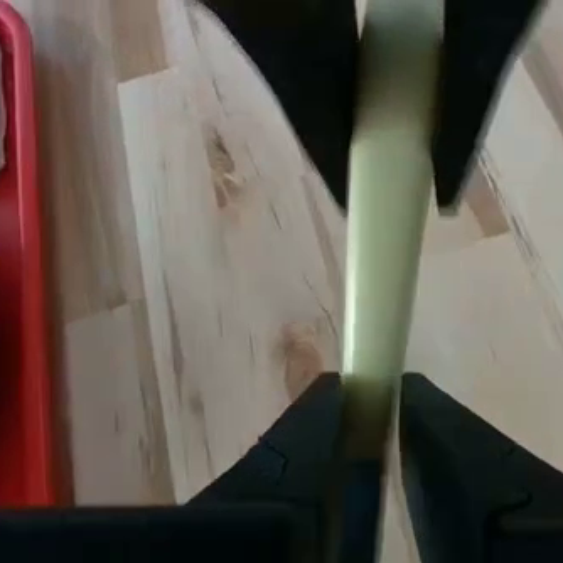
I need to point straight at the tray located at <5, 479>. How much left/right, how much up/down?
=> Left 15 centimetres, then down 10 centimetres.
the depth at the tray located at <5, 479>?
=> 24 centimetres.
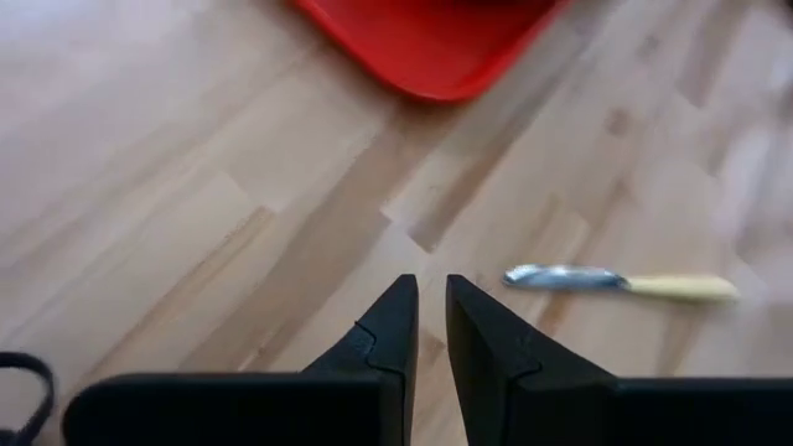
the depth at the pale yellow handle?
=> 32 centimetres.
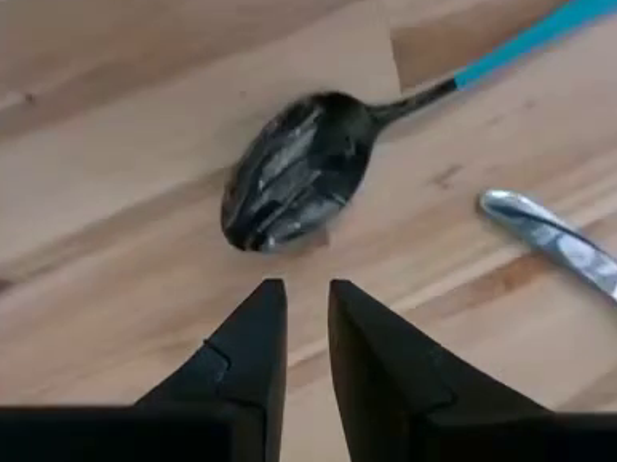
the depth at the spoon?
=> 15 centimetres.
